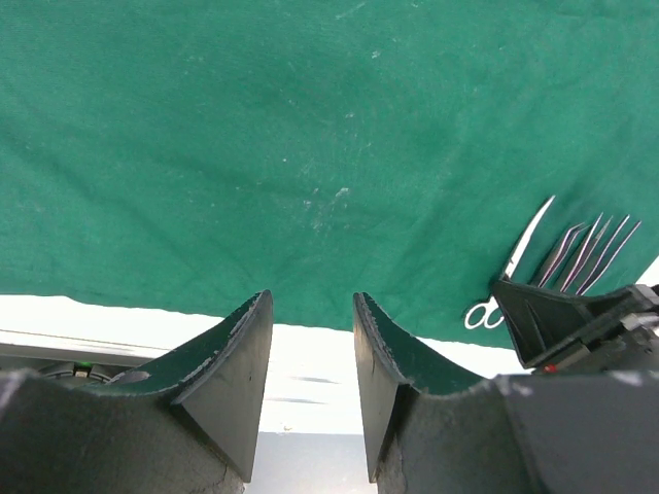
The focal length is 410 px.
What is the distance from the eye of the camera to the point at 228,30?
0.689ft

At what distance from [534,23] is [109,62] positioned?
25.4 centimetres

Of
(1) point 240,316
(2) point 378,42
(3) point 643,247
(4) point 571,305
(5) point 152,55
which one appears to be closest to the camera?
(1) point 240,316

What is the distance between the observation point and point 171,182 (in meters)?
0.242

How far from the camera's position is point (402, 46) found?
0.788ft

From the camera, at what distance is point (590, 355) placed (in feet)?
0.871

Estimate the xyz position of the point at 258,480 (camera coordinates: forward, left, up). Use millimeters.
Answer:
(428, 73, -244)

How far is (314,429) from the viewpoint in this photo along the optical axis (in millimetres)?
415

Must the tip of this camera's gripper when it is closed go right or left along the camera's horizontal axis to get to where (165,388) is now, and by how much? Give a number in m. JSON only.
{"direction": "left", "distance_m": 0.020}

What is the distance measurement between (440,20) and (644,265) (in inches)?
14.34

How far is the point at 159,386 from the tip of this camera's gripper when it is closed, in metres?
0.087

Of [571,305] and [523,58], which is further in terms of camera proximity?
[571,305]

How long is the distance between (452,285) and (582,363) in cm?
11.6

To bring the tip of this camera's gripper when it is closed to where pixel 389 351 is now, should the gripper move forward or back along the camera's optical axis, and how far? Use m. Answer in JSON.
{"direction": "back", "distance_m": 0.061}

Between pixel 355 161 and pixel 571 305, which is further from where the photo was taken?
pixel 571 305

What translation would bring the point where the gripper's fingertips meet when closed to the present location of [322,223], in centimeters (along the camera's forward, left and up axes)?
(13.7, -0.2, 3.7)

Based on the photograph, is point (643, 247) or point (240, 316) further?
point (643, 247)

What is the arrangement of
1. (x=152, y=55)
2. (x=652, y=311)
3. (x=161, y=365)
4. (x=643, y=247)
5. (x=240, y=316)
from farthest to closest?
(x=643, y=247) → (x=652, y=311) → (x=152, y=55) → (x=240, y=316) → (x=161, y=365)

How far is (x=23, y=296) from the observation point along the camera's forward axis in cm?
25.4

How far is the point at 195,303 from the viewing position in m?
0.289

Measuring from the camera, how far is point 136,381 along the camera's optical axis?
69 millimetres

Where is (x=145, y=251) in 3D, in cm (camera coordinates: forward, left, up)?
(25.8, 11.6, 0.0)

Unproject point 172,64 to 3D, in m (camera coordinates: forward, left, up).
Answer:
(0.211, 0.081, 0.098)

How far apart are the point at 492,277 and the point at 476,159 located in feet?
0.402

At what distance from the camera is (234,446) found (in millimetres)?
89

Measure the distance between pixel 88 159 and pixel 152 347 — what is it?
14.9cm

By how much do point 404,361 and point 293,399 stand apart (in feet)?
1.071
